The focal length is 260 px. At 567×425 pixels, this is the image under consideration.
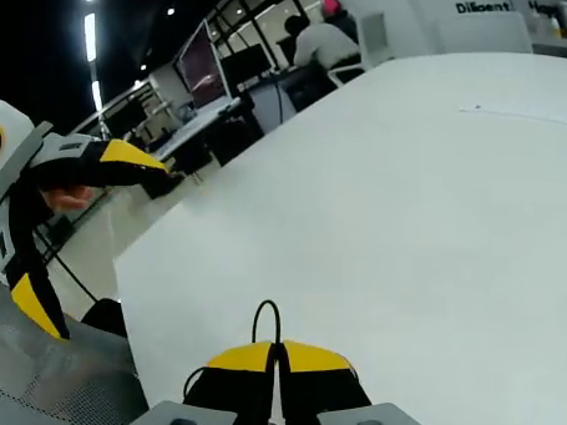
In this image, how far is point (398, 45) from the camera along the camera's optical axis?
4.987ft

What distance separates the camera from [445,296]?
156mm

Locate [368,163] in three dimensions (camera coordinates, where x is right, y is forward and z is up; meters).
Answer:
(0.114, 0.339, 0.065)

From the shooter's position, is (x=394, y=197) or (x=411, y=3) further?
(x=411, y=3)

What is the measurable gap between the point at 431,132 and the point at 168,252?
0.439 meters

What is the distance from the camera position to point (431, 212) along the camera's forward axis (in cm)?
22.2

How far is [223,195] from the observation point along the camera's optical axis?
0.462m

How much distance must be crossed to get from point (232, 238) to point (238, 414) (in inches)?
11.35

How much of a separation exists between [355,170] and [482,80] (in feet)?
1.411

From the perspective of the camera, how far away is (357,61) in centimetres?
167.4

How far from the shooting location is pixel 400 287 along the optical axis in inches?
7.11

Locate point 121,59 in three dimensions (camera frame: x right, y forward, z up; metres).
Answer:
(-2.663, 3.209, 2.537)

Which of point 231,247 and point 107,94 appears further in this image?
point 107,94

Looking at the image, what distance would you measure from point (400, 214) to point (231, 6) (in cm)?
466.0

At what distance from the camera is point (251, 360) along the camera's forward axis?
8.1 cm

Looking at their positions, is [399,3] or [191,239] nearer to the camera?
[191,239]

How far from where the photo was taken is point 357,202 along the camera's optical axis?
0.286 m

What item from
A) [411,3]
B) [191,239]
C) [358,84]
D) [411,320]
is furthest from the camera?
[411,3]

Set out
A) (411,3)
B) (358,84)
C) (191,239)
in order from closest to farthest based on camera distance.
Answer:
1. (191,239)
2. (358,84)
3. (411,3)

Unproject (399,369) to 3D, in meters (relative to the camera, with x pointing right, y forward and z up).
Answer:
(0.073, 0.132, -0.098)

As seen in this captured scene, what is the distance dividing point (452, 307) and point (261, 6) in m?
4.348

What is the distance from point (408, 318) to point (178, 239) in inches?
13.98

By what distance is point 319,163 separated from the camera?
0.399m
